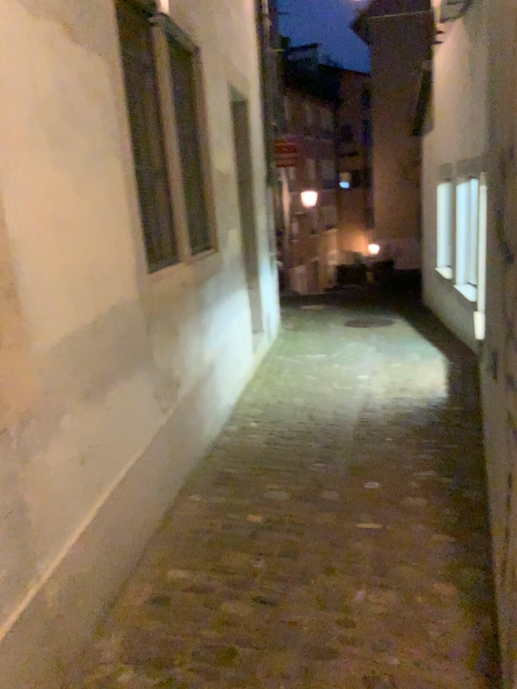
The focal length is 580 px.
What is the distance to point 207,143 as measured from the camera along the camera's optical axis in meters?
4.20

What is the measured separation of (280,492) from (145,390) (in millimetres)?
826

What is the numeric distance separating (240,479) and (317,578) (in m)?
0.96

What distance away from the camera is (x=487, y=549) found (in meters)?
2.13

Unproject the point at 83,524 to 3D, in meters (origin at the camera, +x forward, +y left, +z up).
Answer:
(1.81, 0.55, -0.59)

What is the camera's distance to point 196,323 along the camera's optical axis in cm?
350

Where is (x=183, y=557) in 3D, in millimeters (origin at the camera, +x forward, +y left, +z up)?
(2219, 286, -850)

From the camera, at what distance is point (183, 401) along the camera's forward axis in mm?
3088

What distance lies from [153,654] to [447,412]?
2566 mm

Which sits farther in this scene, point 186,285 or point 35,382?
point 186,285

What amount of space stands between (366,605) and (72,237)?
1.53m

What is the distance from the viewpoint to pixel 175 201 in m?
3.22

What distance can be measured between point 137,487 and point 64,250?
1021mm

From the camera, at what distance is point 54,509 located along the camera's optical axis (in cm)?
163

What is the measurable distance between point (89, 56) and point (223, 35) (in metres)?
3.05

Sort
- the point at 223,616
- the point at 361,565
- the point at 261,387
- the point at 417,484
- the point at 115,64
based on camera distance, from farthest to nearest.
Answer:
the point at 261,387 > the point at 417,484 > the point at 115,64 > the point at 361,565 > the point at 223,616

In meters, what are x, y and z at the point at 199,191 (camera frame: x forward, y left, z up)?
(3.96, 0.40, 1.00)

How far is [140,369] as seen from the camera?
2469mm

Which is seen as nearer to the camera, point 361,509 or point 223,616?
point 223,616

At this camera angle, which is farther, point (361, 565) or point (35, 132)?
point (361, 565)

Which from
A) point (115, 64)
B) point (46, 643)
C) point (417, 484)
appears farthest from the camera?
point (417, 484)

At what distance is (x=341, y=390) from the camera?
4441 millimetres

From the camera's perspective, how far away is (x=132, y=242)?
2.49 m
